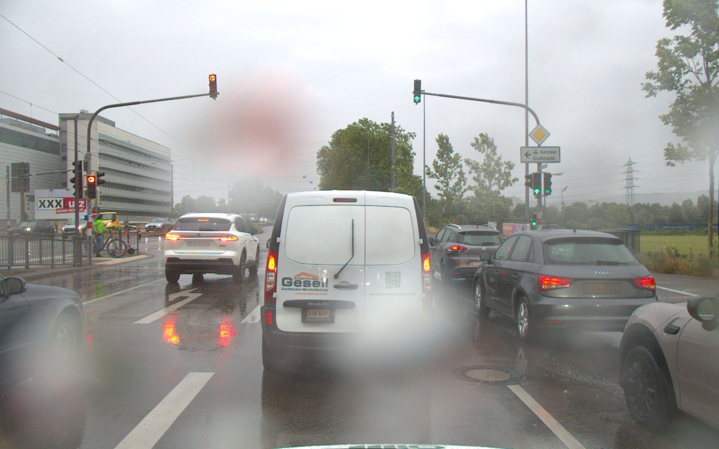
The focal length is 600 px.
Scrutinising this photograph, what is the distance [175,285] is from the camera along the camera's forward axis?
46.1 ft

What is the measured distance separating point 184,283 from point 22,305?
9.52 meters

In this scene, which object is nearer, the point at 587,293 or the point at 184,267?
the point at 587,293

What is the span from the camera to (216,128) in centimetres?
1413

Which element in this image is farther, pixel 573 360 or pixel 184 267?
pixel 184 267

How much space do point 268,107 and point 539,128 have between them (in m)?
19.3

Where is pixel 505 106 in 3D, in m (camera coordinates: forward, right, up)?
(23.23, 5.40, 4.18)

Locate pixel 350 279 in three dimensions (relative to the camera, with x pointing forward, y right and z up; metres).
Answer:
(5.75, -0.14, -0.53)

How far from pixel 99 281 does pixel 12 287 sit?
20.5m

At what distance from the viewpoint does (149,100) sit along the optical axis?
22.6 metres

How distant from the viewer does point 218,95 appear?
22.6 m

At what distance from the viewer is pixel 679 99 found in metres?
17.3

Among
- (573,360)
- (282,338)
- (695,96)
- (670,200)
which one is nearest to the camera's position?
(282,338)

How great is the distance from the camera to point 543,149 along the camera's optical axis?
23.2 m

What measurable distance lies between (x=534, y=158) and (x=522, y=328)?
16.5 metres

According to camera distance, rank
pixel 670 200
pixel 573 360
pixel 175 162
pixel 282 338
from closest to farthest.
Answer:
pixel 282 338, pixel 573 360, pixel 175 162, pixel 670 200

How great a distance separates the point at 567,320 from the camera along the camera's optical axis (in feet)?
23.7

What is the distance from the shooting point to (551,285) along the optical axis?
24.3 feet

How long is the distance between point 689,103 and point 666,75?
104cm

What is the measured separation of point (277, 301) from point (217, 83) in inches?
721

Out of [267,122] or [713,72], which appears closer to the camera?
[267,122]

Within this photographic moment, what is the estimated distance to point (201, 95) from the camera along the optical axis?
74.6 feet

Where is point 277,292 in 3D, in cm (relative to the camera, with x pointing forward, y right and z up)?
(578, -84, -65)
